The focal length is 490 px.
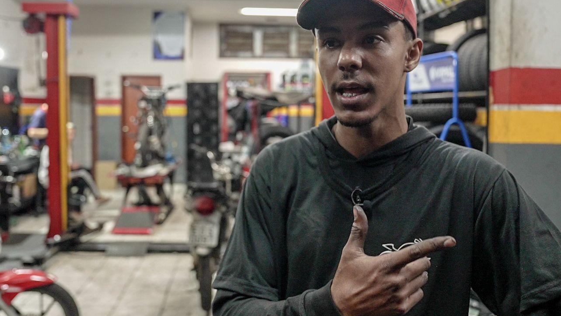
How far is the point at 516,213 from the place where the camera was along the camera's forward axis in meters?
0.98

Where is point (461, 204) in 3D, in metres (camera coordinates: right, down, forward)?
(0.37, 0.09, 1.00)

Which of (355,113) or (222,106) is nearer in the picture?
(355,113)

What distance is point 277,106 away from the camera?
554 cm

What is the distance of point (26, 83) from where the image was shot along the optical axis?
8452 millimetres

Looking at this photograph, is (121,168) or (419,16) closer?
(419,16)

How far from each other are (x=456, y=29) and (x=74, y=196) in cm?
742

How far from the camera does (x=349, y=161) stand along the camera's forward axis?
1.06m

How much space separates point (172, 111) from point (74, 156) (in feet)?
7.07

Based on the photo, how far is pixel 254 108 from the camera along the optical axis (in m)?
5.87

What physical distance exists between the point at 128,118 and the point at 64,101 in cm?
522

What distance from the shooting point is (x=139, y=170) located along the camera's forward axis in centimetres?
631

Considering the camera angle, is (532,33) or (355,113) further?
(532,33)

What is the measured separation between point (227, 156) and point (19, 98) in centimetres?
425

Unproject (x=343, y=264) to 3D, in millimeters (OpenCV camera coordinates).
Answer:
(108, 181, 838)

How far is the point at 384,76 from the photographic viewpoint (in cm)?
102

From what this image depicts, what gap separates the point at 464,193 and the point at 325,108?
3053 millimetres

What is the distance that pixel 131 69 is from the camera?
975 cm

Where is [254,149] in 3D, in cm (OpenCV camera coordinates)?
(-29, -10, 544)

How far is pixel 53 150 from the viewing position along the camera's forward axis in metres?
4.84

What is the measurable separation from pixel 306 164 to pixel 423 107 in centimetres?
186

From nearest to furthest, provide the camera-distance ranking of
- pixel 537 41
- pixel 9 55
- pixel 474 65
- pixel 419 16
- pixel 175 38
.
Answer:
pixel 537 41
pixel 474 65
pixel 419 16
pixel 9 55
pixel 175 38

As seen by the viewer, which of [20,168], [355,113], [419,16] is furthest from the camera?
[20,168]
